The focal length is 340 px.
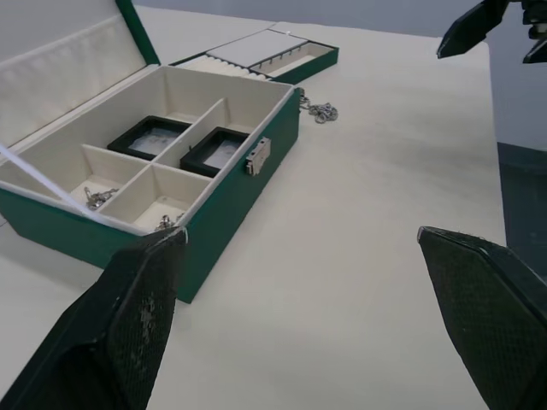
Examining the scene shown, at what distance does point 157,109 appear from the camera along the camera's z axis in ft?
1.248

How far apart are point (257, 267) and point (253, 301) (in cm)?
2.9

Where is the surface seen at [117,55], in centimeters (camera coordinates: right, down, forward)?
(-19.7, -18.8, 41.9)

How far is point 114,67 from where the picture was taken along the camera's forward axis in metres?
0.417

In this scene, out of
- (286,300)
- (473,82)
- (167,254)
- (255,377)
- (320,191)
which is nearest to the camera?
(167,254)

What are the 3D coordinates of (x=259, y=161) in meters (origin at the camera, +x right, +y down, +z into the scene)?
(-0.011, -0.033, 0.261)

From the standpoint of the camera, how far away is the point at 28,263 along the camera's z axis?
24.6 centimetres

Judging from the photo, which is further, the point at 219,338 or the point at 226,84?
the point at 226,84

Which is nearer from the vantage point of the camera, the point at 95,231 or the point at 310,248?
the point at 95,231

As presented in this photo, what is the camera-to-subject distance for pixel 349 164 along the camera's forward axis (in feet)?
1.120

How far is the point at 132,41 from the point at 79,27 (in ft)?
0.256

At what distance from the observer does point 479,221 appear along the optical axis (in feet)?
0.927

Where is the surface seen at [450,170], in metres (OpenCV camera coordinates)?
(0.178, -0.034, 0.334)

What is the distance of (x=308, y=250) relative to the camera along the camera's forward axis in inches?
10.26

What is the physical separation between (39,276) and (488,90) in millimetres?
568

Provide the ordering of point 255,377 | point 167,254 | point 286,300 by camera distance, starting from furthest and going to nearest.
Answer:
point 286,300, point 255,377, point 167,254

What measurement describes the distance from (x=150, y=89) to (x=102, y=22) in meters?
0.117

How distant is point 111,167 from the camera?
298 millimetres

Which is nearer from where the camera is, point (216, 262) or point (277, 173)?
point (216, 262)

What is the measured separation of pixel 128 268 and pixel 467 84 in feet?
1.813

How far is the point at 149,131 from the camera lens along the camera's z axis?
0.356m

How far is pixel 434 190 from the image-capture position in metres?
0.311

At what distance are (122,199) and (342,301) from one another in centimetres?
17.8
